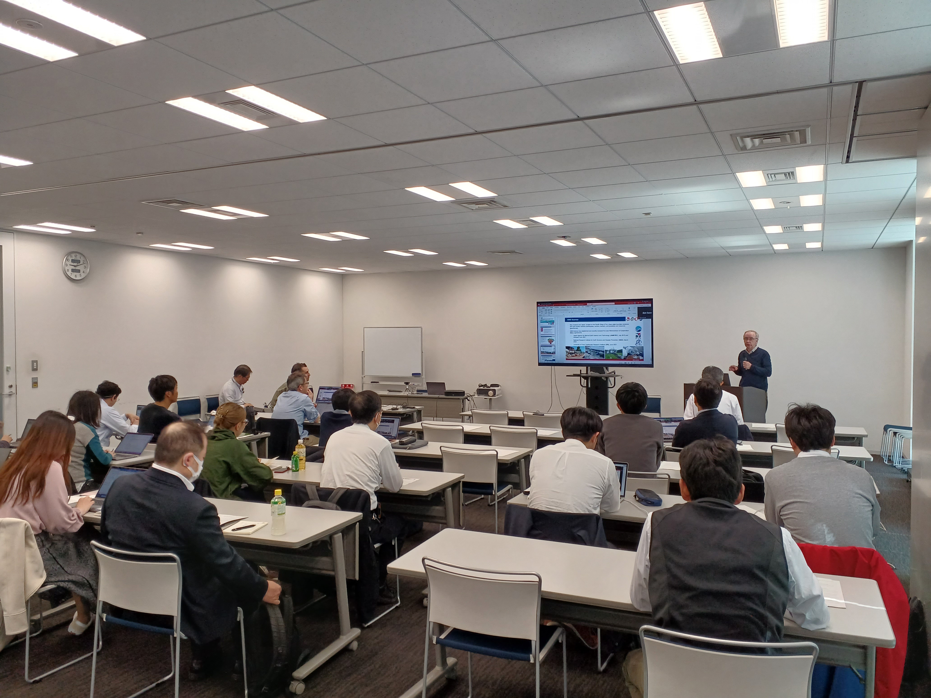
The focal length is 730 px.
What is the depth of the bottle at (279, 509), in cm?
344.3
